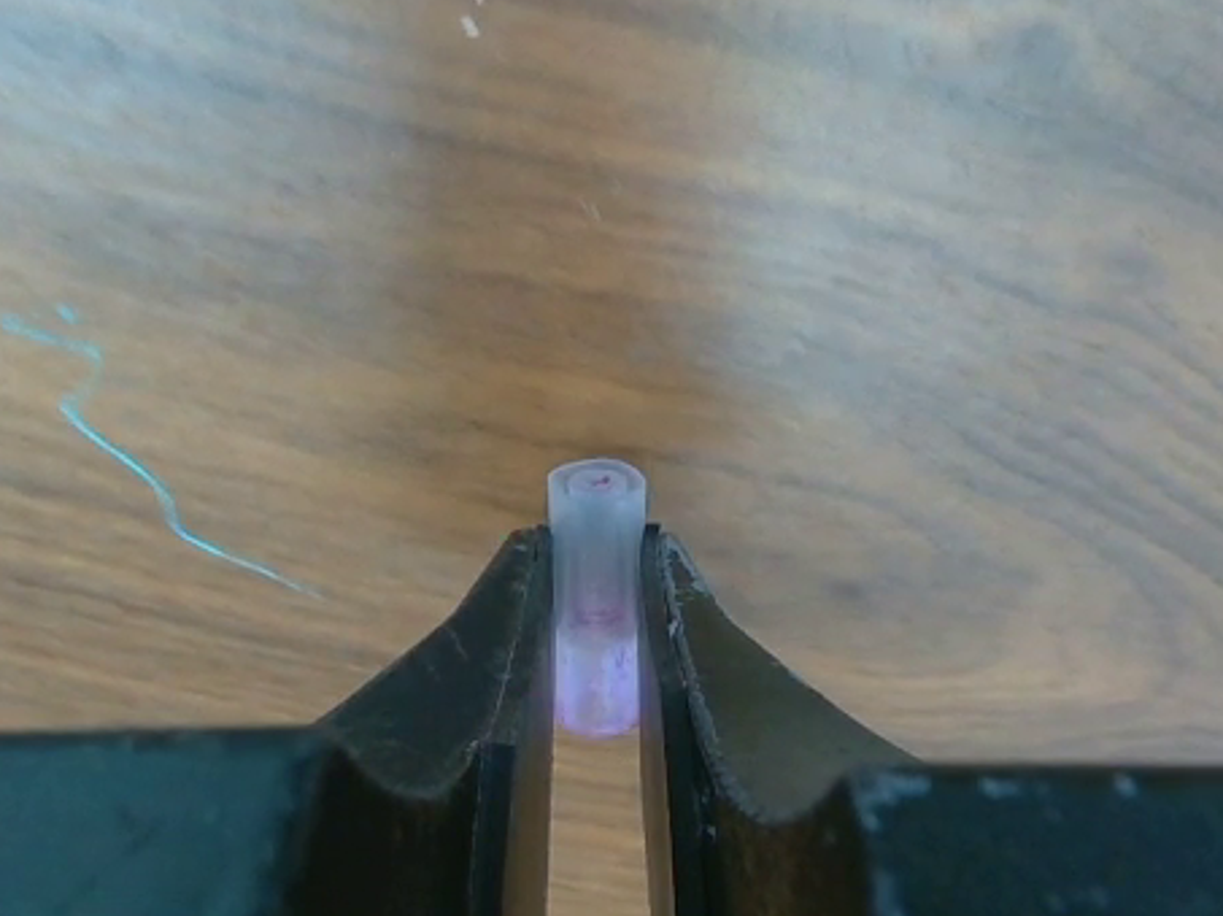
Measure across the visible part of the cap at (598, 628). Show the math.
Real span ≈ 4.0 cm
Edge pixels: (598, 460), (598, 736)
Apparent span = 736 - 460 = 276 px
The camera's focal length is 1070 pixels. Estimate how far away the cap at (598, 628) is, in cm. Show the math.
Depth = focal length · real span / apparent span = 1070 · 4.0 / 276 = 15.5 cm
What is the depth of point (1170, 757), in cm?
19.4
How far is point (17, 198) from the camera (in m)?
0.131
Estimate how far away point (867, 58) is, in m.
0.126
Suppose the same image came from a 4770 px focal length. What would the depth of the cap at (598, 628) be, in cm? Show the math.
Depth = focal length · real span / apparent span = 4770 · 4.0 / 276 = 69.1 cm
